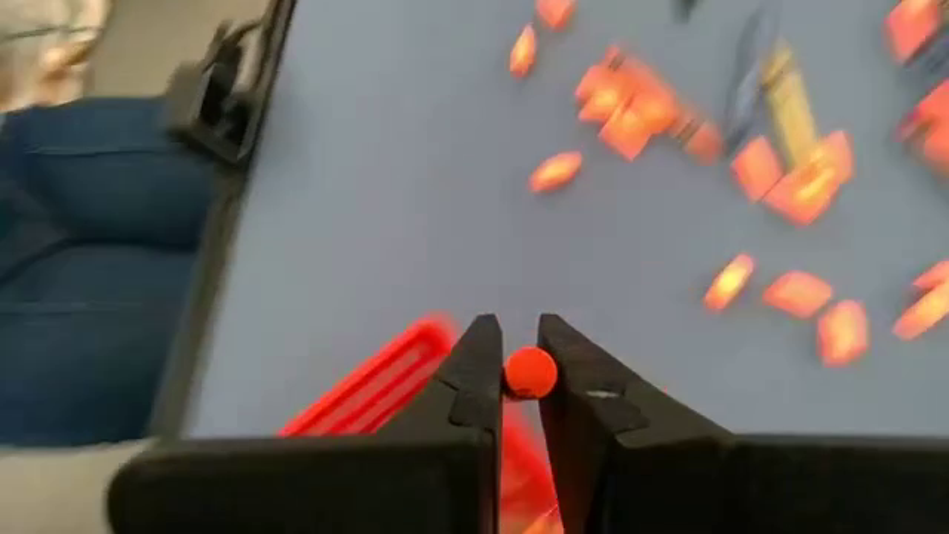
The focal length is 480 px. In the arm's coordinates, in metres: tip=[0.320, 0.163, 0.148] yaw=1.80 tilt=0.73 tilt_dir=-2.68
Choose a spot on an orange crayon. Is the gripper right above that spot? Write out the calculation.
Orange crayon: at (530, 370)
Going straight down, the gripper lands at: (553, 396)
Gap right in the image ≈ 0.004 m
Gap up in the image ≈ -0.009 m, after correcting for the viewing angle (in raw pixels, the point is above the landing spot)
Image right, in the arm's axes = (cos(yaw), sin(yaw)) = (cos(1.80), sin(1.80)) = (-0.227, 0.974)
Image up, in the arm's axes = (-sin(yaw), cos(yaw)) = (-0.974, -0.227)
Move = gap right · image right + gap up · image up = 0.004 · (-0.227, 0.974) + (-0.009) · (-0.974, -0.227) = (0.008, 0.006) m
New position = tip + move = (0.320, 0.163) + (0.008, 0.006) = (0.328, 0.169) m
Length of the move = √(0.008² + 0.006²) = 0.010 m
Lined up (within 0.02 m)? 0.010 < 0.02, so yes
